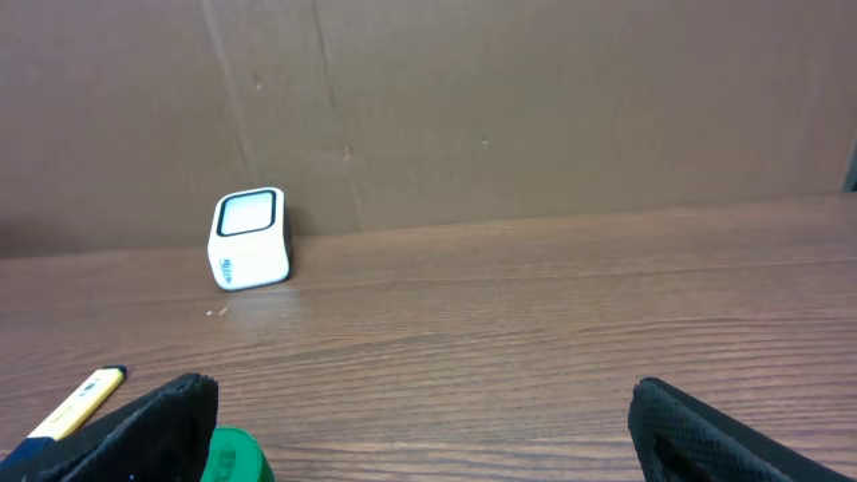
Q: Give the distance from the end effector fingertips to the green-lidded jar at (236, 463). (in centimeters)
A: Approximately 16.0 centimeters.
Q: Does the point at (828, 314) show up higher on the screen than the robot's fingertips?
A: Yes.
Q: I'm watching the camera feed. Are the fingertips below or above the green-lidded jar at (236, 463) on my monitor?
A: Above.
